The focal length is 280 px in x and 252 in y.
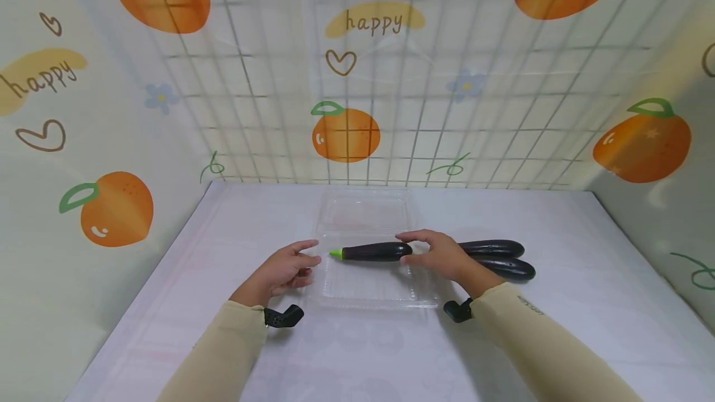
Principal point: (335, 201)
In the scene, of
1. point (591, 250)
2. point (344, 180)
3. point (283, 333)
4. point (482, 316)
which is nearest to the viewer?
point (482, 316)

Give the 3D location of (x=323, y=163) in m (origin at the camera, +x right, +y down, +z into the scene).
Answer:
(-0.032, -0.110, 0.712)

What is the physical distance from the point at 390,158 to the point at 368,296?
1.173 ft

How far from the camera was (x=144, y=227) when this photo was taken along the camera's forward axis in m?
0.560

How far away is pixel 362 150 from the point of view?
665 mm

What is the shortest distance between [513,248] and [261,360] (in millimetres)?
513

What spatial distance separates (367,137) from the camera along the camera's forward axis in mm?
634

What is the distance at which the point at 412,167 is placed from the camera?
691mm

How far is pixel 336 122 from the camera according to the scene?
60.9 centimetres

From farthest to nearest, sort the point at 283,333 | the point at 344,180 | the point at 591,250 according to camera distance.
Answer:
the point at 344,180 > the point at 591,250 > the point at 283,333

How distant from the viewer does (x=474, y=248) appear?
55.7 centimetres

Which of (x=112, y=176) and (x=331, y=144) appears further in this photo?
(x=331, y=144)

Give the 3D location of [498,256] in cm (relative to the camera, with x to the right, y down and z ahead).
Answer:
(31.4, 11.7, 53.7)

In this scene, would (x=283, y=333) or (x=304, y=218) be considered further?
(x=304, y=218)

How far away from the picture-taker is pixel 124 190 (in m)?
0.509

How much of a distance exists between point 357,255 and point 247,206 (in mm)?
340

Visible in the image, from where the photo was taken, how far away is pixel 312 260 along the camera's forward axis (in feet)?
1.611

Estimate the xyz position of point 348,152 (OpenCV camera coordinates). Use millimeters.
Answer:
(28, -133, 677)

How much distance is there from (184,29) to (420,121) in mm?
484

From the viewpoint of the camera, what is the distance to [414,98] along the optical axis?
548 millimetres

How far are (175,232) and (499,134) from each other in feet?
2.577

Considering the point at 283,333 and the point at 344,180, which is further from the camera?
the point at 344,180

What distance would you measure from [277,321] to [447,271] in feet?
0.906
